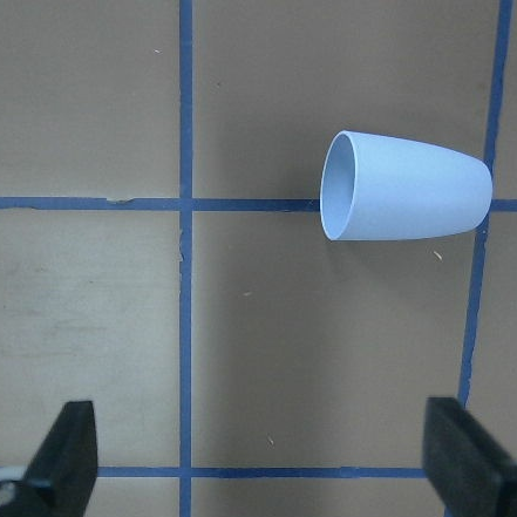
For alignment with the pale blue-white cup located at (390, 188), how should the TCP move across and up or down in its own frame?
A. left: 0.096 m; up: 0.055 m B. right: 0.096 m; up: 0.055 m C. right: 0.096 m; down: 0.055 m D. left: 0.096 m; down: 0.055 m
B
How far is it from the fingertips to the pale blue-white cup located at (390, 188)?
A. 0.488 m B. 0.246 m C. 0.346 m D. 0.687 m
B
